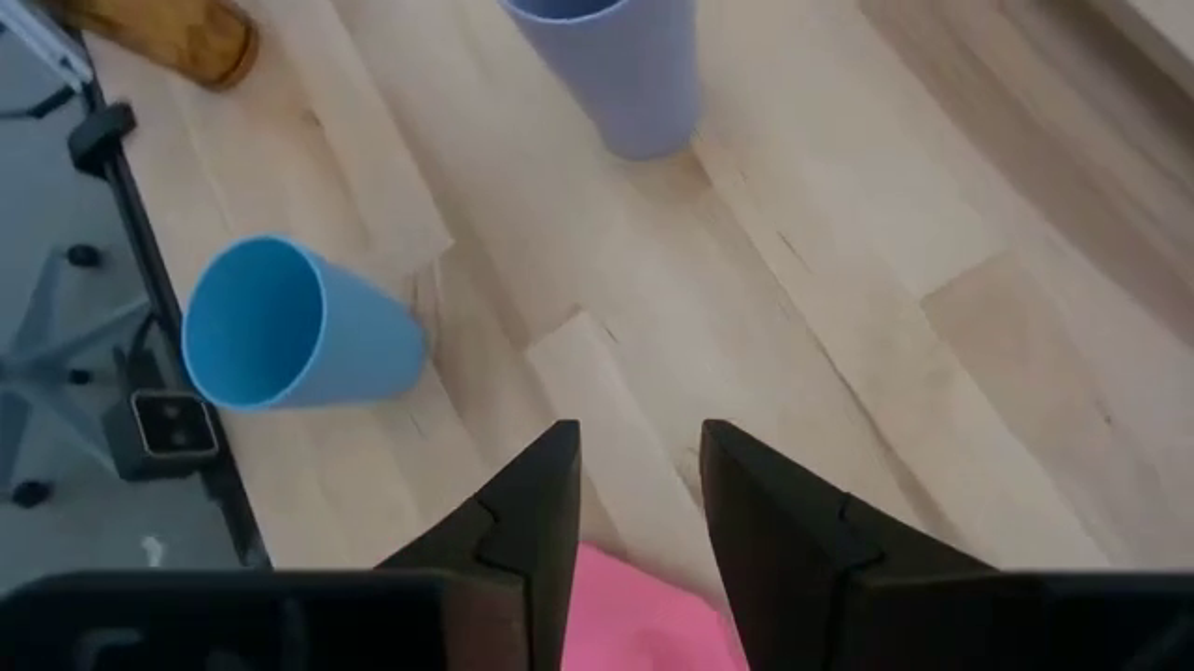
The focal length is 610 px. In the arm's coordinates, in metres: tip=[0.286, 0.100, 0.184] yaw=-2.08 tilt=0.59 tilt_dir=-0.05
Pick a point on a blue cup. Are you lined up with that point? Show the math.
Blue cup: pixel (291, 345)
Where the gripper would land: (729, 442)
Error right in the image ~ -0.224 m
Error up in the image ~ 0.051 m
Image right, in the arm's axes = (cos(yaw), sin(yaw)) = (cos(-2.08), sin(-2.08)) = (-0.487, -0.873)
Image up, in the arm's axes = (-sin(yaw), cos(yaw)) = (0.873, -0.487)
Move = error right * image right + error up * image up = -0.224 * (-0.487, -0.873) + 0.051 * (0.873, -0.487) = (0.154, 0.171) m
Target = tip + move = (0.286, 0.100) + (0.154, 0.171) = (0.440, 0.271) m
Distance to move = sqrt(0.154**2 + 0.171**2) = 0.230 m
Lined up (within 0.02 m)? 0.230 >= 0.02, so no
